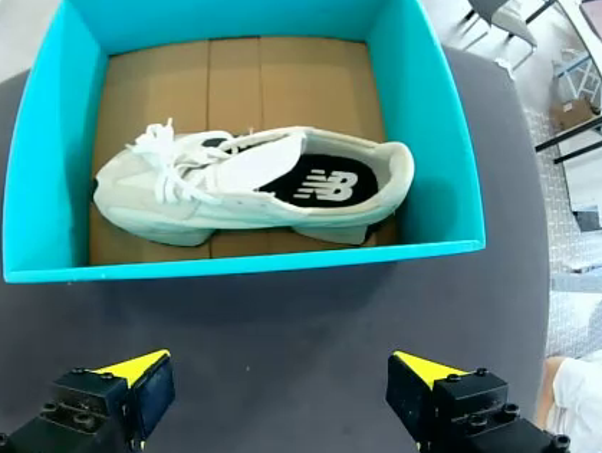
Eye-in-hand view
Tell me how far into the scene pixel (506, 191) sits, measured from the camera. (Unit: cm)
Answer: 37.9
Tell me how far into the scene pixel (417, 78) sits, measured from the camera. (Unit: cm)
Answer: 26.3
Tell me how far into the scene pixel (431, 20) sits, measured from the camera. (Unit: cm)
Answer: 140.6
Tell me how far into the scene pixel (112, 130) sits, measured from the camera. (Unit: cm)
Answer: 29.7
